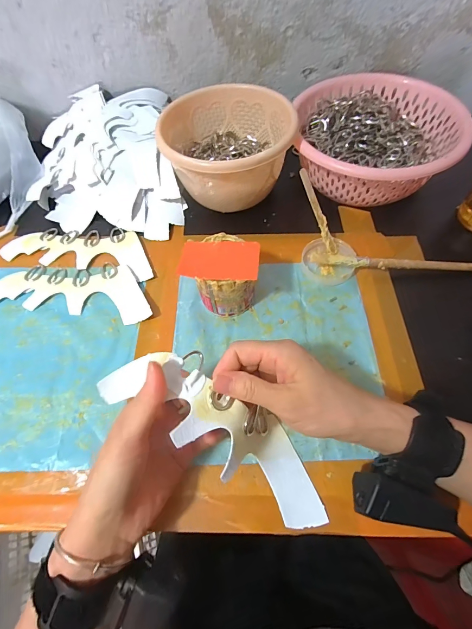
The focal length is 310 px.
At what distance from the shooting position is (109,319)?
372mm

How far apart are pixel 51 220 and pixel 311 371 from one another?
43.4 centimetres

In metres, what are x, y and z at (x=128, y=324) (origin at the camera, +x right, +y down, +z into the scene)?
(-0.127, 0.012, 0.364)

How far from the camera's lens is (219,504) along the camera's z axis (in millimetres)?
273

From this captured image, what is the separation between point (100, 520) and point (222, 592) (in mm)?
277

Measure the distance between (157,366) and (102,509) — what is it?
0.100m

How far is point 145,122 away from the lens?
1.493 ft

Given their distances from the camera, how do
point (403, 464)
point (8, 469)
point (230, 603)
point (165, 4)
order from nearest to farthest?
point (403, 464), point (8, 469), point (230, 603), point (165, 4)

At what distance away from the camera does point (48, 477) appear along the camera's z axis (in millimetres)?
294

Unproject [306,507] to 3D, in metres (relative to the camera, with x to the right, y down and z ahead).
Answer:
(0.061, 0.166, 0.266)

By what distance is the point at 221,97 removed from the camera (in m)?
0.436

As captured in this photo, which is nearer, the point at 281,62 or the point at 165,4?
the point at 165,4

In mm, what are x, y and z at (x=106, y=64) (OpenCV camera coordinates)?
(-201, -389, 479)

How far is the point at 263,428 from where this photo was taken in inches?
11.35

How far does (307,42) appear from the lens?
447 mm

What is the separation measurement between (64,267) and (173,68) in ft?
1.149

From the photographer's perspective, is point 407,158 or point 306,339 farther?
point 407,158

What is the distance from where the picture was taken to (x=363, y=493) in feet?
0.776

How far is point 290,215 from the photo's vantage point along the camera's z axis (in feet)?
1.545

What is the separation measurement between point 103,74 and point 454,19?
51.3 cm

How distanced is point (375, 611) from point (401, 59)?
73.9 centimetres

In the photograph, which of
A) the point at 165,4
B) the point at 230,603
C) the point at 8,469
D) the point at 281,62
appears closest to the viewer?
the point at 8,469

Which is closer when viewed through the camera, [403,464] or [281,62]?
[403,464]
